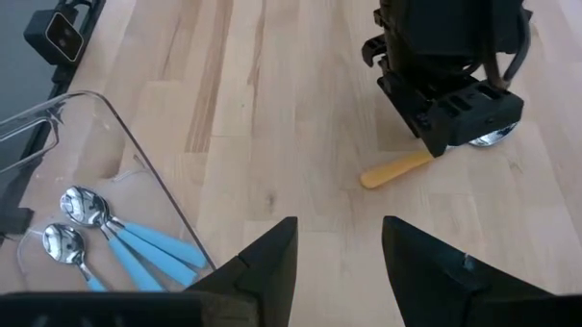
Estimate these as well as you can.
Q: Using top-left origin pixel coordinates, which of the light-blue handle at 178,248 or the orange handle at 383,173 has the minimum vertical coordinate?
A: the orange handle
B: the light-blue handle
A: A
Q: In a swap of the orange handle at 383,173 and the light-blue handle at 178,248, is the light-blue handle at 178,248's trip across the image toward the left or right?
A: right
B: left
A: A
Q: If the image were flipped left-to-right, on which side of the light-blue handle at 178,248 would the orange handle at 383,173 be, right or left?
A: right
B: left
A: B
